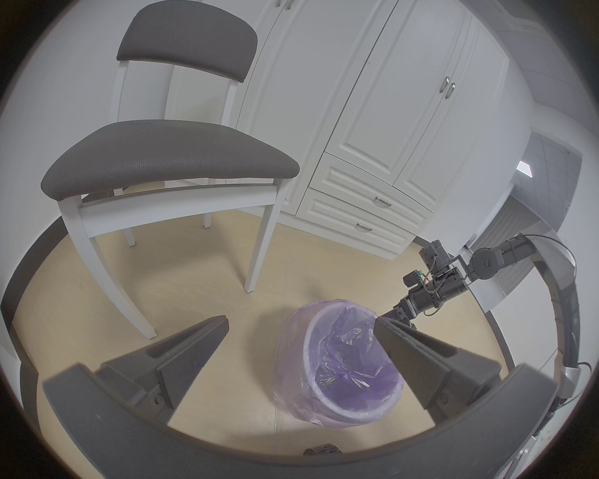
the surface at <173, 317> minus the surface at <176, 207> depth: 0.18 m
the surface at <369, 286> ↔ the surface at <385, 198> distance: 0.48 m
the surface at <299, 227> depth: 0.94 m
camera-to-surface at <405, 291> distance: 0.88 m
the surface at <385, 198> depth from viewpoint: 0.78 m
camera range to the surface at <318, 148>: 0.65 m
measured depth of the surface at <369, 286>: 0.79 m
